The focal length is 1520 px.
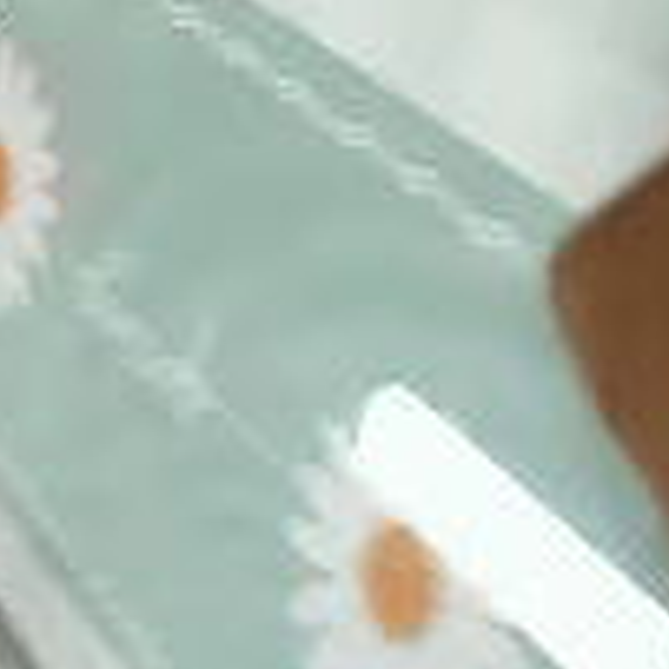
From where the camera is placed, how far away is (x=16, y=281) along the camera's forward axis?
679mm

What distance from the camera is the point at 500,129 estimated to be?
1.345 feet

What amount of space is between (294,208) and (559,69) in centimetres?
13.1

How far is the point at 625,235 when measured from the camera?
1.217ft

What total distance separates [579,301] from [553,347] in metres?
0.024

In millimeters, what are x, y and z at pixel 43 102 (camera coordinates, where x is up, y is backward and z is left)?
(95, -636, 119)

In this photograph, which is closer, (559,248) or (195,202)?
(559,248)

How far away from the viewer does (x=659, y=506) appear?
0.377 meters

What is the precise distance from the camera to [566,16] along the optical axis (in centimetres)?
38.3

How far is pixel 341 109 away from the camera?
46.8cm

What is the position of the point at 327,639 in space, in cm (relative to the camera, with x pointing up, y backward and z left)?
(-10.4, -51.0, 0.2)

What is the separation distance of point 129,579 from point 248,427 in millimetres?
122

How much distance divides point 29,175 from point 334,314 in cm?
22.0

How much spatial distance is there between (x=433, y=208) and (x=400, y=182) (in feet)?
0.054

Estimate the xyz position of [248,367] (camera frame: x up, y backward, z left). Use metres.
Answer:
(-0.012, -0.532, 0.030)

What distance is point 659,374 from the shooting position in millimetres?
368

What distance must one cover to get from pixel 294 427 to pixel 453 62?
147mm

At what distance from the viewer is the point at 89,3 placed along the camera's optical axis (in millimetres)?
589

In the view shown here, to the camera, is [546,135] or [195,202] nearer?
[546,135]

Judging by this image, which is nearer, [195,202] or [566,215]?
[566,215]

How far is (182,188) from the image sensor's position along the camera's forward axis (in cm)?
55.2
